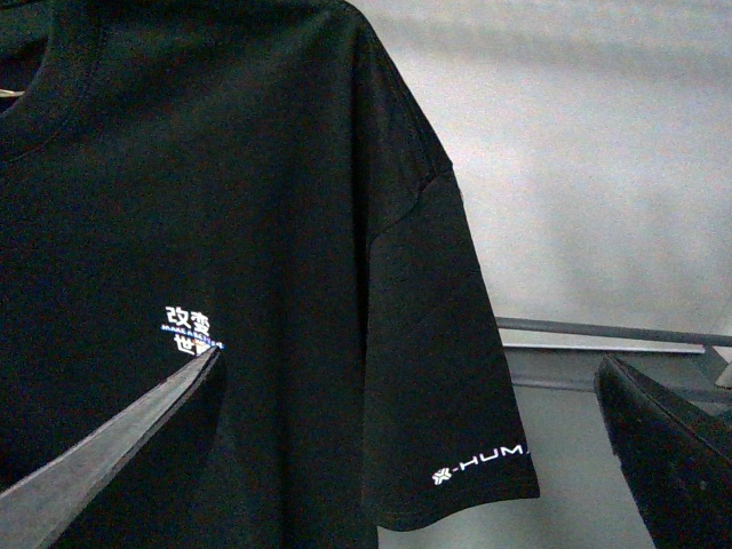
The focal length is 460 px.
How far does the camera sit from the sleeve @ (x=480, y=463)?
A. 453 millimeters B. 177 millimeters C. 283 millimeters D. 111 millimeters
C
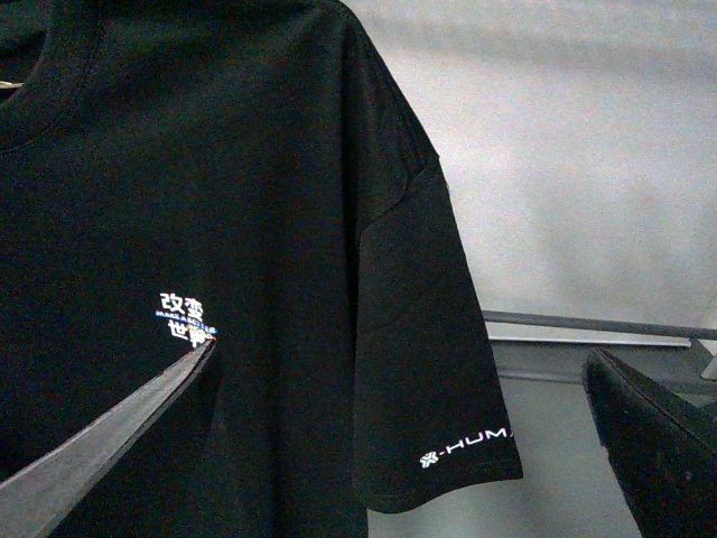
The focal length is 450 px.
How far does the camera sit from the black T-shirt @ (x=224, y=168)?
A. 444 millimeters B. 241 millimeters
B
